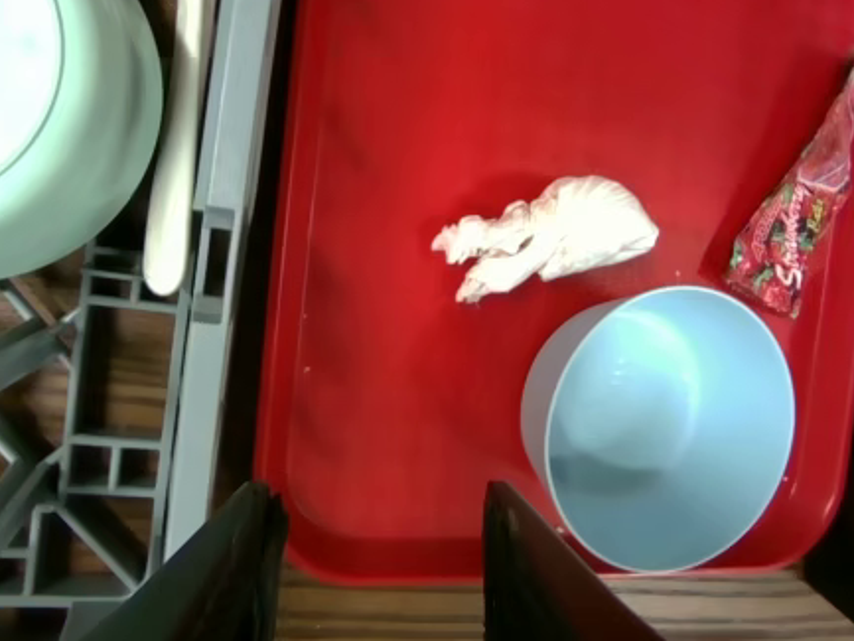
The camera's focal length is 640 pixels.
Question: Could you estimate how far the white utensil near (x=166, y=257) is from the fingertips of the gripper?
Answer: 139 mm.

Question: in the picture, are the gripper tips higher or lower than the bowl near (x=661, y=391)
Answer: Lower.

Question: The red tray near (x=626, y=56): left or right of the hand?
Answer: Right.

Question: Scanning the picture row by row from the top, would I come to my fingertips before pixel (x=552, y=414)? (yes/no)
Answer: No.

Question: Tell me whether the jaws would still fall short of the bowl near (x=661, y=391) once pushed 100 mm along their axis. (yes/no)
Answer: Yes.

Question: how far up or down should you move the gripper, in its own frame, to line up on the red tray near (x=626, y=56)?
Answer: 39 mm up.

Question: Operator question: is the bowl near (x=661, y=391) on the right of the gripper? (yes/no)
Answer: Yes.

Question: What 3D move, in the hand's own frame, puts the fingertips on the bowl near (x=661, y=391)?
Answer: 135 mm right, 108 mm down, 184 mm forward.

